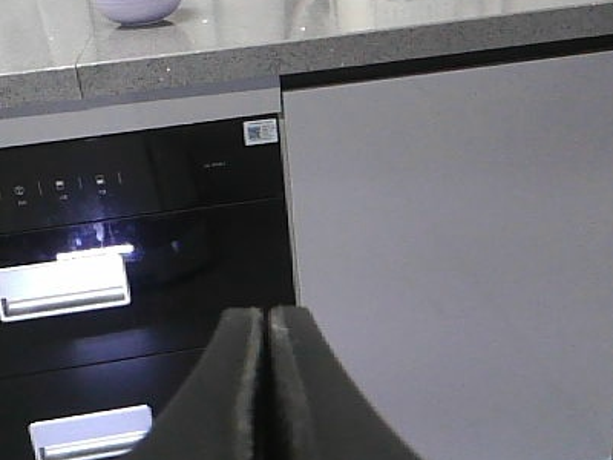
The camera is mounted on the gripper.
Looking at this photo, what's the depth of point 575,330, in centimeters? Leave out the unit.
116.7
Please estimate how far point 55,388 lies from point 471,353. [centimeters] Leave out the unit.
59.4
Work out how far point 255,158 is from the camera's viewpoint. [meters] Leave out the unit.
0.948
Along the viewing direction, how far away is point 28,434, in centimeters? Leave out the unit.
108.0
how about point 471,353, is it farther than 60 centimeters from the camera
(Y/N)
Y
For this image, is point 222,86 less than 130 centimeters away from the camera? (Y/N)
Y
